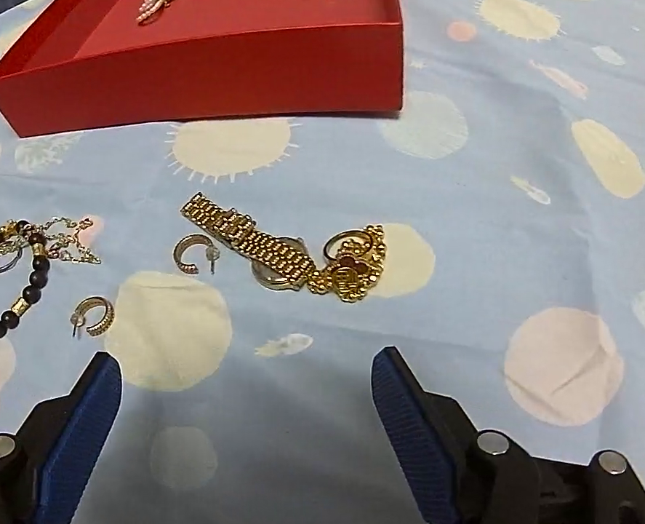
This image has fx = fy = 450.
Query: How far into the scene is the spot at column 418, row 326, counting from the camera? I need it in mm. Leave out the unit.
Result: 157
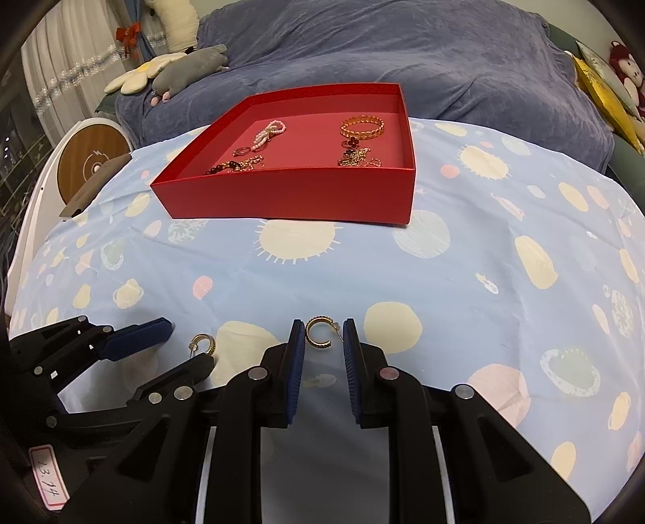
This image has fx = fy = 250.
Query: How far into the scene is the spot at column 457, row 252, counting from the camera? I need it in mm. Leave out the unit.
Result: 161
